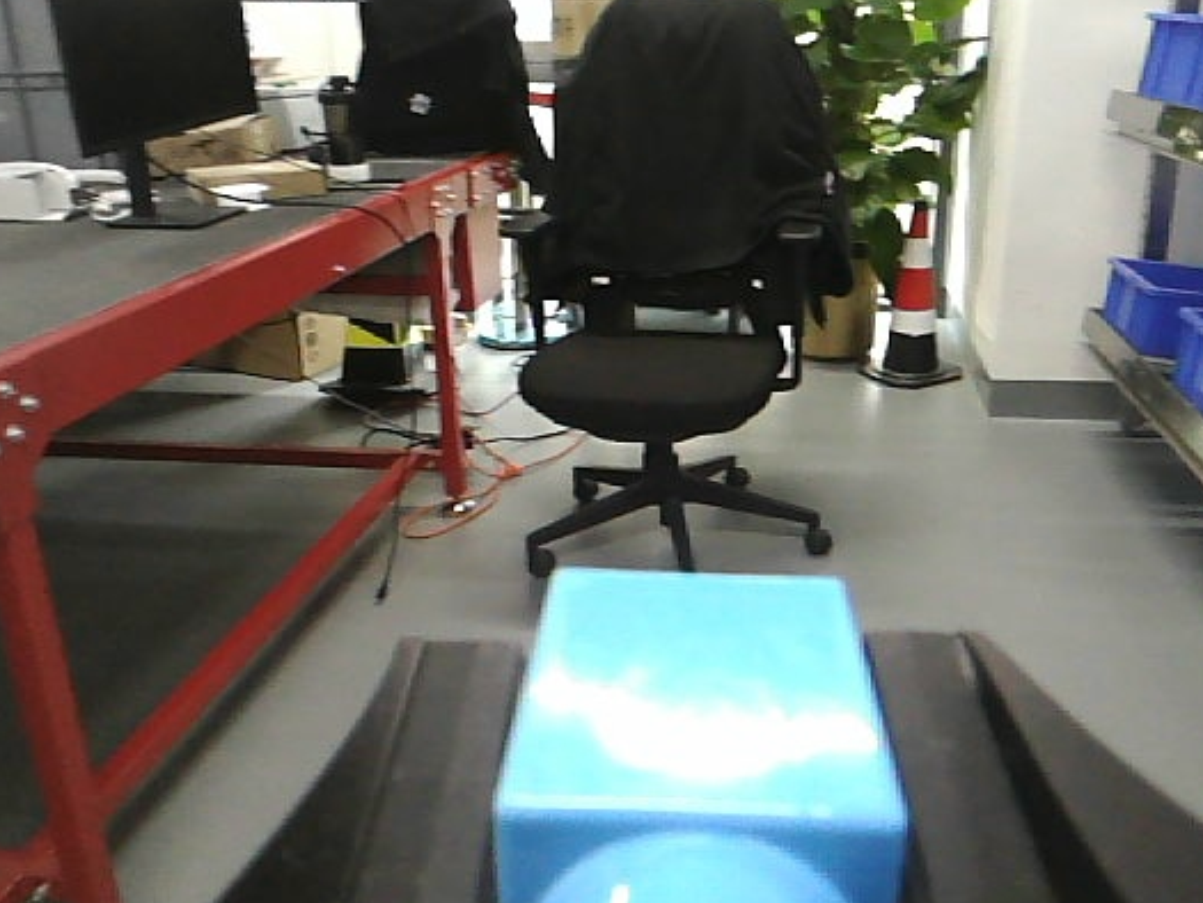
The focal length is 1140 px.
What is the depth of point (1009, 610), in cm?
205.5
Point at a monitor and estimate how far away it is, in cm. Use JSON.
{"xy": [145, 37], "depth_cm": 177.4}
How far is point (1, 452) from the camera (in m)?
1.170
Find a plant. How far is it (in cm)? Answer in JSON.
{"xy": [871, 12], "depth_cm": 302.4}
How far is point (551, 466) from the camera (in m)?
2.731
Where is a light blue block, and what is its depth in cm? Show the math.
Location: (704, 759)
Edge pixels: (498, 782), (903, 782)
Span in pixels = 903 - 498 = 405 px
True span ≈ 3.0 cm
Distance = focal length * true span / span in pixels = 1140 * 3.0 / 405 = 8.4 cm
